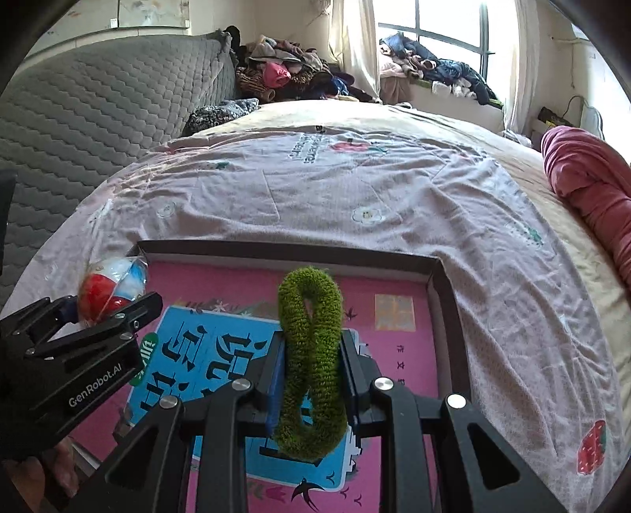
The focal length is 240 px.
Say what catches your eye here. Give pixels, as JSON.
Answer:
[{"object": "rolled pink blanket", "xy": [584, 190]}]

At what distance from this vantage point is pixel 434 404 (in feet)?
0.213

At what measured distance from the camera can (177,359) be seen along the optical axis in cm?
16.0

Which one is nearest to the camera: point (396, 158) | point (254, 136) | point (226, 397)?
point (226, 397)

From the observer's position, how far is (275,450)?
0.390 feet

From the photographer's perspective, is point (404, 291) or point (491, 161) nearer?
point (404, 291)

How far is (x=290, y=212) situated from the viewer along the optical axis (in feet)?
0.868

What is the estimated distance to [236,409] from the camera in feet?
0.207

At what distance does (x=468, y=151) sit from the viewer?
0.466 m

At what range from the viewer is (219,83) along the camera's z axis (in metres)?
0.914

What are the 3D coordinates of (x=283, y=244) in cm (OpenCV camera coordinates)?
(-2.5, -2.6, 20.0)

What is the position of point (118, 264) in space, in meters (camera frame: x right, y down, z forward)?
(-0.136, -0.008, 0.128)

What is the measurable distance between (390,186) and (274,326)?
23.8cm

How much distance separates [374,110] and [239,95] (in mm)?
843

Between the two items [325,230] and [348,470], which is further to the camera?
[325,230]

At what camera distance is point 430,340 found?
161mm

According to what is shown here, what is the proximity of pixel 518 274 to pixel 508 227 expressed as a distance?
0.323 feet

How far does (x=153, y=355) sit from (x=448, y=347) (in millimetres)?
227
